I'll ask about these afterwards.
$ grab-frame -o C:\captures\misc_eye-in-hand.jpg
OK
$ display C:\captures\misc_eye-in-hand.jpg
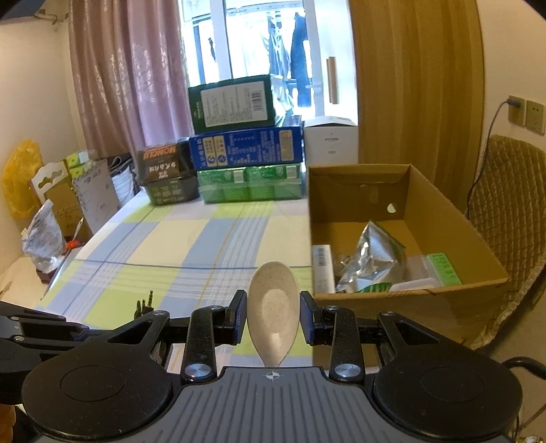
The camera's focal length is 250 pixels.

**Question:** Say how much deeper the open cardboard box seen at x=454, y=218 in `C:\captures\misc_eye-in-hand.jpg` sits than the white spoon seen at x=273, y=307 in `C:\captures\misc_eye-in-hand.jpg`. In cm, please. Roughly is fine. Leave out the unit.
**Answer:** 15

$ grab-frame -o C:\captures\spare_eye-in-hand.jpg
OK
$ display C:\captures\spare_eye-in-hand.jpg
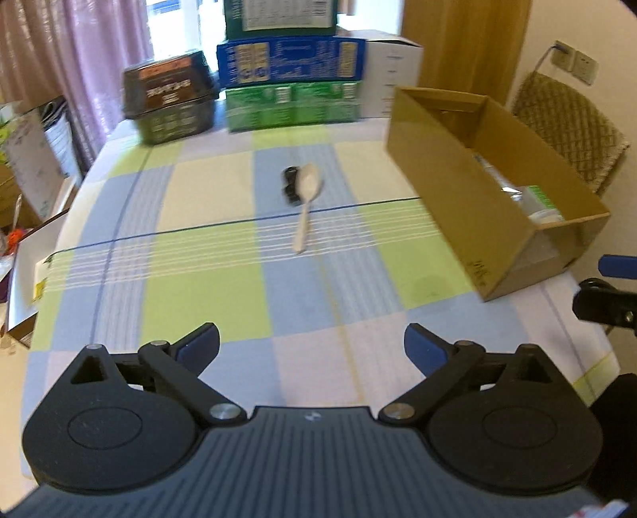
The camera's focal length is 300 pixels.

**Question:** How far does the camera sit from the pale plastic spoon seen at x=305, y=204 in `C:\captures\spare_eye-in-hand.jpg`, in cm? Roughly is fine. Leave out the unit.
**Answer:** 41

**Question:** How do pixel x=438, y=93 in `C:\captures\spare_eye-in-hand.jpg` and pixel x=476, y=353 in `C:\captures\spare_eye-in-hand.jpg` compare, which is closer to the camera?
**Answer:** pixel x=476, y=353 in `C:\captures\spare_eye-in-hand.jpg`

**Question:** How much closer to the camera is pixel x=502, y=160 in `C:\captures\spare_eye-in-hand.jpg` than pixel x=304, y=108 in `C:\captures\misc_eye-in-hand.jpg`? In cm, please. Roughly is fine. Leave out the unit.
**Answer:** 144

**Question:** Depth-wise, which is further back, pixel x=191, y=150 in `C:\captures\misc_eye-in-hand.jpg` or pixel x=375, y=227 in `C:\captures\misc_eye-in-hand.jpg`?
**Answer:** pixel x=191, y=150 in `C:\captures\misc_eye-in-hand.jpg`

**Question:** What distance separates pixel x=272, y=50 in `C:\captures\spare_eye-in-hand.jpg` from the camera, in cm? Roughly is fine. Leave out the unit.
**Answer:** 43

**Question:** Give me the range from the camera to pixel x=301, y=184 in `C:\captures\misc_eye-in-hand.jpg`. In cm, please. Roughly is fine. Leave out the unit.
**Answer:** 61

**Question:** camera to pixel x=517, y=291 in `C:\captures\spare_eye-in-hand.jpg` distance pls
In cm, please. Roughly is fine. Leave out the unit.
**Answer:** 32

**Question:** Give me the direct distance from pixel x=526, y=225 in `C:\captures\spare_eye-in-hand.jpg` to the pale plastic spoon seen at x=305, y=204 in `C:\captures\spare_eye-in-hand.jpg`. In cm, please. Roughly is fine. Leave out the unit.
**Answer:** 28

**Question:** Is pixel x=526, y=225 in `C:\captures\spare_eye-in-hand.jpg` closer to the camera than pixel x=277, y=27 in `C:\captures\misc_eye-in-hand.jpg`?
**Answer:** yes

